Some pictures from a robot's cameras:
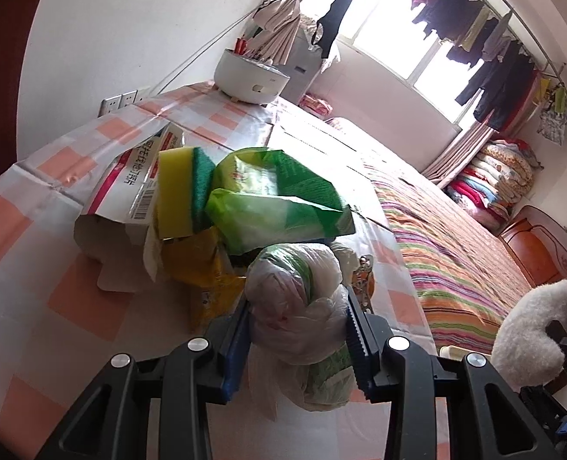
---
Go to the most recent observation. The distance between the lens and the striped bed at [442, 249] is 0.596 m.
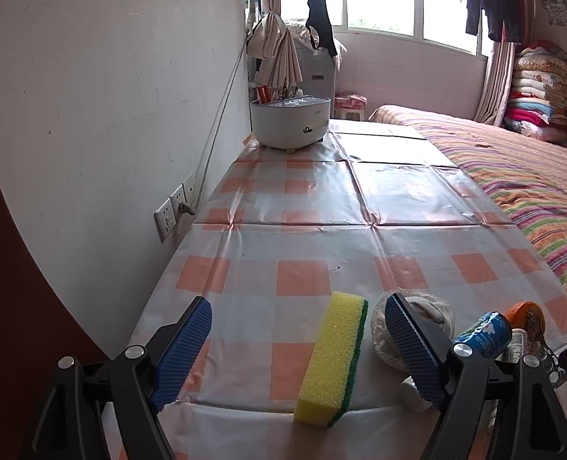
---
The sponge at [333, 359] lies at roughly 0.148 m from the camera.
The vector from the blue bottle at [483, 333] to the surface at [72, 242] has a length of 0.559 m.
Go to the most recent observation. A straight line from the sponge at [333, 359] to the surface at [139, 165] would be 0.586 m long.
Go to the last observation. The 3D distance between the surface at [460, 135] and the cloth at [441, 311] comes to 0.987 m.
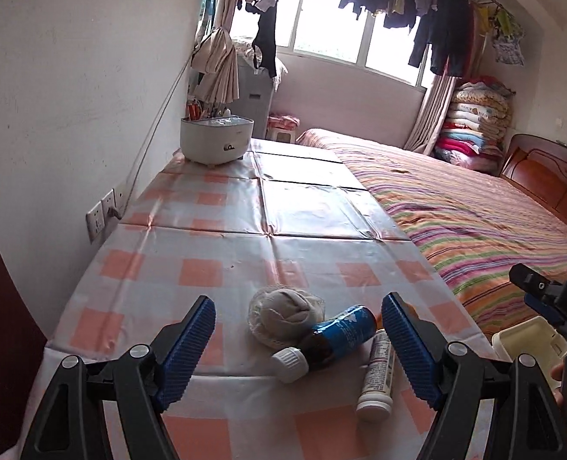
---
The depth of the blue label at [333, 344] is 0.226 m.
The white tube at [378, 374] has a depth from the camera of 0.210 m.
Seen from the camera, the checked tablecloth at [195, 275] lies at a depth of 0.332 m.
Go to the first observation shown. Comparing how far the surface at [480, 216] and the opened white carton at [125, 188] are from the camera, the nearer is the opened white carton at [125, 188].
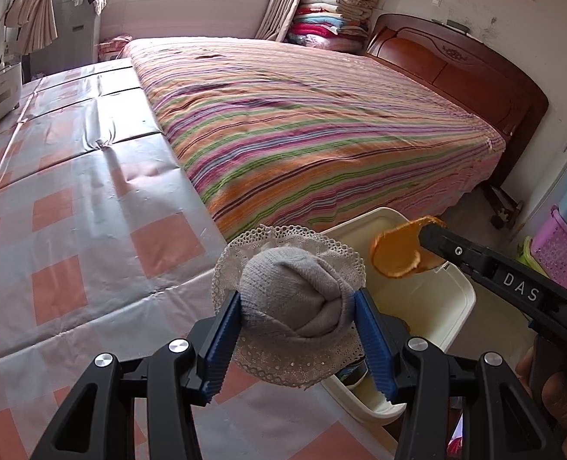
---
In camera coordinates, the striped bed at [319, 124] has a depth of 0.452 m.
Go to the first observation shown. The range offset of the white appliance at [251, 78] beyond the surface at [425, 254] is 0.095 m.
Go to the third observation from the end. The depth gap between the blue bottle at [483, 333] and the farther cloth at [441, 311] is 0.032 m.
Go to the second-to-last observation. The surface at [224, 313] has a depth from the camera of 0.287 m.
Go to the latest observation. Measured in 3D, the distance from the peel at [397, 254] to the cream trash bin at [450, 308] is 0.165 m.
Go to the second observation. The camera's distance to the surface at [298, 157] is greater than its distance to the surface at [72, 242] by 0.249 m.
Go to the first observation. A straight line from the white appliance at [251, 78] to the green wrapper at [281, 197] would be 0.588 m long.
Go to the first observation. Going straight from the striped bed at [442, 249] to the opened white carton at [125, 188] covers 0.679 m.
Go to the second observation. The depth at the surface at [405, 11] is 1.766 m.
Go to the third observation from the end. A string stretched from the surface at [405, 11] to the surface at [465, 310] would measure 2.937 m.
